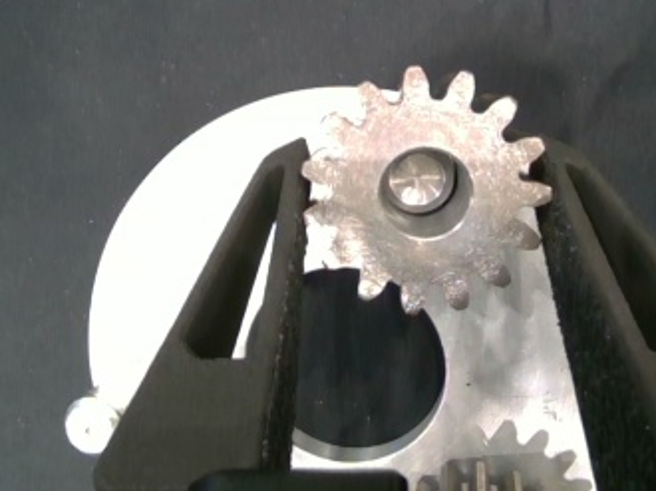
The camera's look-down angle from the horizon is 73°.
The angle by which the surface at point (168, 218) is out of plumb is 90°.
